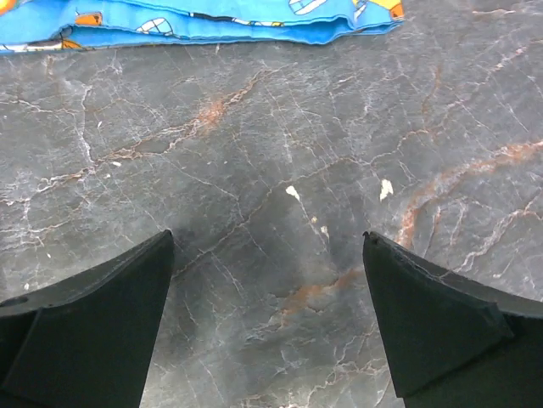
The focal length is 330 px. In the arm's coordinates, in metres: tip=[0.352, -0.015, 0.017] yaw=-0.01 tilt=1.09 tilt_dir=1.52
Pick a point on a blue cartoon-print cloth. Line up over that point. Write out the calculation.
Blue cartoon-print cloth: pixel (36, 25)
Where the gripper would land: (265, 244)
Error right in the picture ≈ -0.114 m
Error up in the picture ≈ 0.105 m
Picture right, in the arm's axes = (cos(yaw), sin(yaw)) = (cos(-0.01), sin(-0.01)) = (1.000, -0.010)
Picture up, in the arm's axes = (-sin(yaw), cos(yaw)) = (0.010, 1.000)
Move = error right · picture right + error up · picture up = -0.114 · (1.000, -0.010) + 0.105 · (0.010, 1.000) = (-0.113, 0.106) m
Target = tip + move = (0.352, -0.015) + (-0.113, 0.106) = (0.239, 0.091) m
Length of the move = √((-0.113)² + 0.106²) = 0.155 m
Already lined up (within 0.02 m)? 0.155 ≥ 0.02, so no
